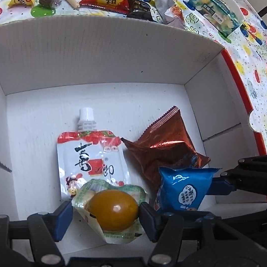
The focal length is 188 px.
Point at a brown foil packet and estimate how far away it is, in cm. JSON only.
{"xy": [163, 149], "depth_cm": 19.3}
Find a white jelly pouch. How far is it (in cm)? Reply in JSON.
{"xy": [89, 156], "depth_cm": 18.5}
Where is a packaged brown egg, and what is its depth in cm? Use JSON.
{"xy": [114, 213], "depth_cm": 13.4}
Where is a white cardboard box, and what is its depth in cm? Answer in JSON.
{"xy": [85, 64], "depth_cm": 19.1}
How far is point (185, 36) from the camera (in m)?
0.164
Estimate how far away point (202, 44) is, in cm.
17.7
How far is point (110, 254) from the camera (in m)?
0.187
